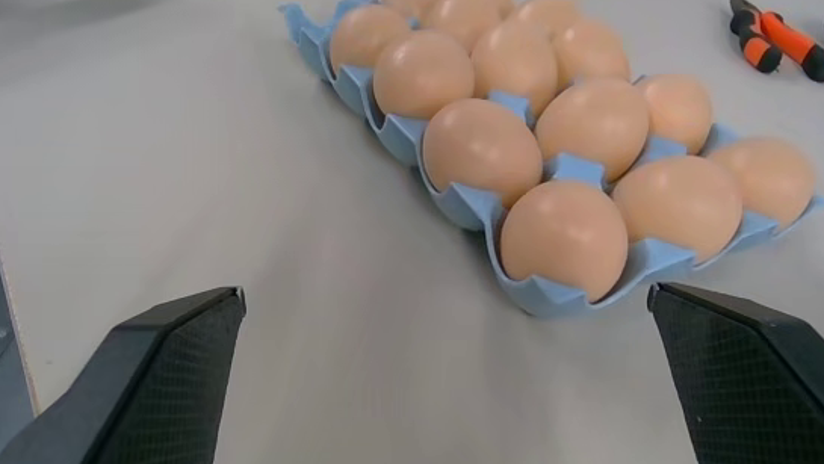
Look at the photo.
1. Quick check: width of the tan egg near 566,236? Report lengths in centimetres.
4 centimetres
